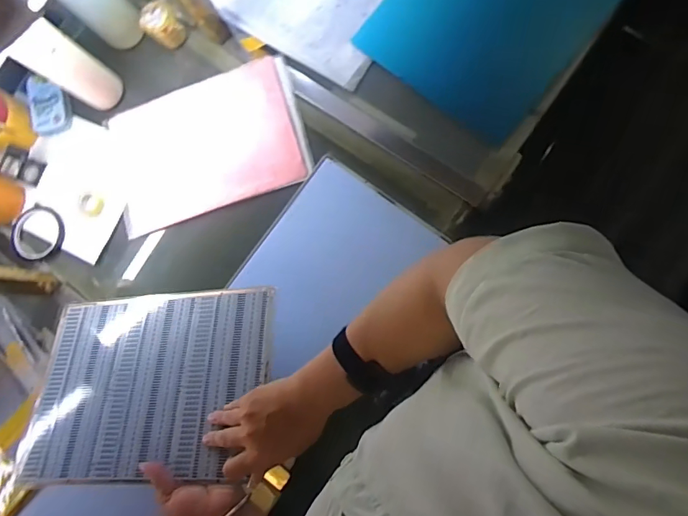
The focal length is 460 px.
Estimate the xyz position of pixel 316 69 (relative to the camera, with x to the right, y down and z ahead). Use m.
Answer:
(-0.045, -0.298, 0.732)

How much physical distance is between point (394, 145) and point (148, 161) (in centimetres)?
40.8

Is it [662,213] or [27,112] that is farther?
[662,213]

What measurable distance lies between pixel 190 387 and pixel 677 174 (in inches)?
42.60

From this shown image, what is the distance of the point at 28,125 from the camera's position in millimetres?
764

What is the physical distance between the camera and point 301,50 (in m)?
0.739

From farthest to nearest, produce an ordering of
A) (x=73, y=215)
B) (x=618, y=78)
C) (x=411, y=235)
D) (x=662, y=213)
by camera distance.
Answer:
(x=618, y=78) > (x=662, y=213) > (x=73, y=215) > (x=411, y=235)

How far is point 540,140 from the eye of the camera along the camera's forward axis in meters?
1.275

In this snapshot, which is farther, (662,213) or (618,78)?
(618,78)

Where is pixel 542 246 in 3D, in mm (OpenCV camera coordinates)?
(124, -7, 289)

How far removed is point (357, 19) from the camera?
2.400ft

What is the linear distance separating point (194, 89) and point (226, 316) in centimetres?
39.3

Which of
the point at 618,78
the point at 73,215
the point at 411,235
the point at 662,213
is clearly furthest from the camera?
the point at 618,78

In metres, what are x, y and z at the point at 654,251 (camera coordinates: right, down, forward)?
(0.676, -0.014, 1.009)

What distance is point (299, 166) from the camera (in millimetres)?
721

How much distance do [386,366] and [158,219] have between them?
50.7cm

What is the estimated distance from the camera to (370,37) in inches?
28.40

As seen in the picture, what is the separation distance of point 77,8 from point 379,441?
75.0 centimetres

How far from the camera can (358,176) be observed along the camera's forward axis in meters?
0.704

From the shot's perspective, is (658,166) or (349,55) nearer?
(349,55)

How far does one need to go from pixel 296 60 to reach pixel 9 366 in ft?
2.094

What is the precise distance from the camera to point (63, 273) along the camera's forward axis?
75.1cm

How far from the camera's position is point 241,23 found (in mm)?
740
